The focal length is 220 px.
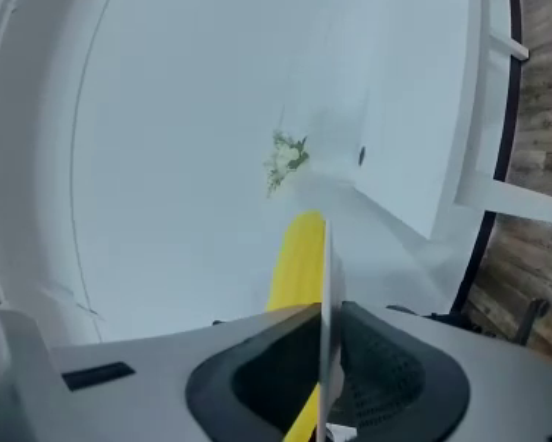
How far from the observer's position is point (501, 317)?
63.7 centimetres

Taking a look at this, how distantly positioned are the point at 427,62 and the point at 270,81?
0.632m

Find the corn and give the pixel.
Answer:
(294, 263)

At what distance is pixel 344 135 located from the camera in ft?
2.542

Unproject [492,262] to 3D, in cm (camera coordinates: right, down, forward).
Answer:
(100.9, 23.6, 74.4)

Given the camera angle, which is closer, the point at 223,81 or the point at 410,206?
the point at 410,206

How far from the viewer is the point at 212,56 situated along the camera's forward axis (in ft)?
2.540

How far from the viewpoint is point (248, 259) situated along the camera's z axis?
3.214 ft

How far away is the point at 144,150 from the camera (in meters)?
0.918

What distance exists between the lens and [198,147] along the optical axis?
0.881 m

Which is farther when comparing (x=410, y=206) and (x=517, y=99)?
(x=517, y=99)

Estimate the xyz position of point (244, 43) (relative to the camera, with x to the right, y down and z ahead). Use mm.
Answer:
(-161, -690, 738)

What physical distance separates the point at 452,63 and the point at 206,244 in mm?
1009

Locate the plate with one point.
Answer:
[326, 306]

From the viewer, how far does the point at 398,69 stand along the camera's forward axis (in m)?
0.407

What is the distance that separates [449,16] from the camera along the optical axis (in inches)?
7.42

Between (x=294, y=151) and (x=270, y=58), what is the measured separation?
43.8 centimetres

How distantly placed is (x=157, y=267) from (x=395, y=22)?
1.369 m

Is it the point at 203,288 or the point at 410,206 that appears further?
the point at 203,288
